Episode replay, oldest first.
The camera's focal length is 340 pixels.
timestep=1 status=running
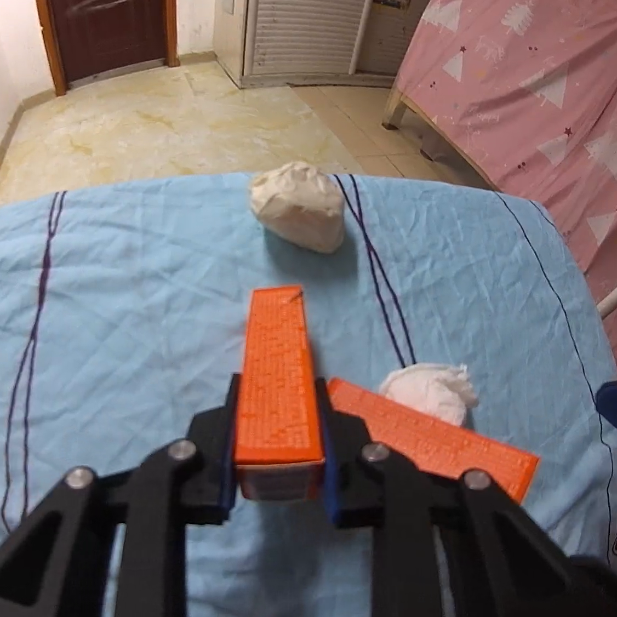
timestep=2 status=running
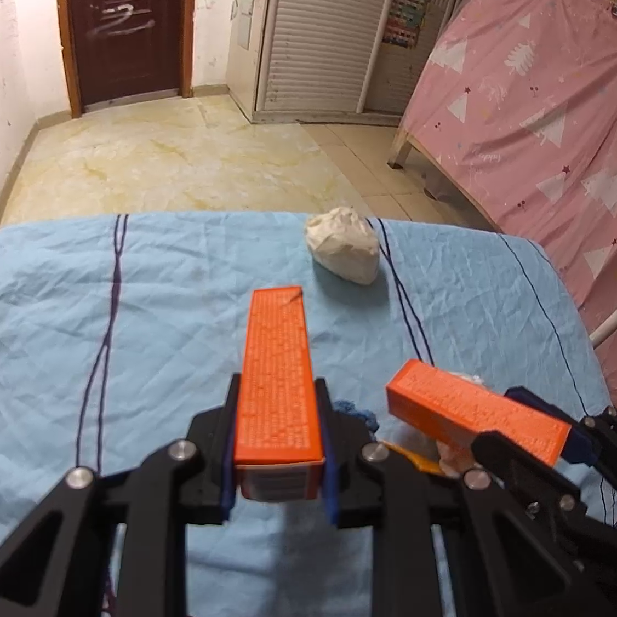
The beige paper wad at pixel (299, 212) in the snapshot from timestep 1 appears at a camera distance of 163 millimeters.
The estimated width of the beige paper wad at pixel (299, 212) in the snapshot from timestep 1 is 56 millimeters.
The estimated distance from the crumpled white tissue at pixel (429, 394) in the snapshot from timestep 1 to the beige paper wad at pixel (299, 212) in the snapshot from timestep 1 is 106 millimeters.
